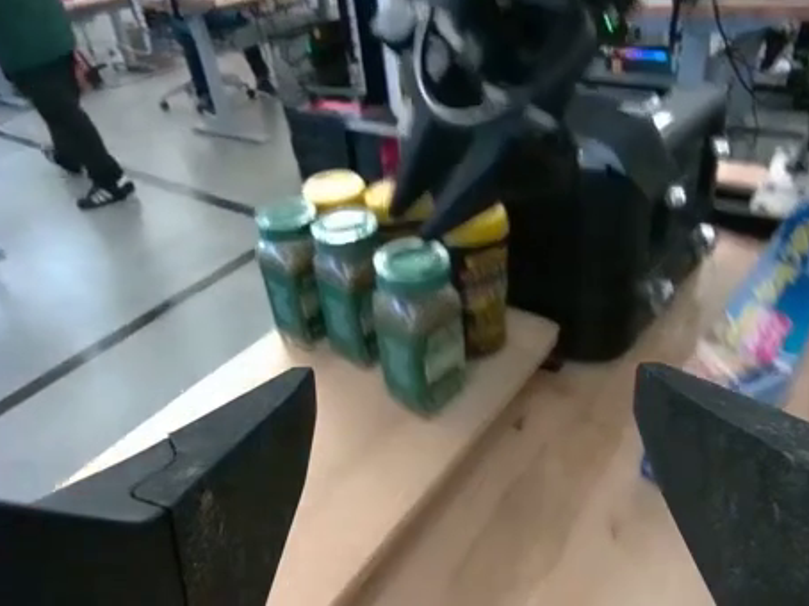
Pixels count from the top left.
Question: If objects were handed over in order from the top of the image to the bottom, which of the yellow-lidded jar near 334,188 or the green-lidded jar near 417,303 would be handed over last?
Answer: the green-lidded jar

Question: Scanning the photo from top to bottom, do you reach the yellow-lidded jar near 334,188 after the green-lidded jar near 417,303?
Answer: no

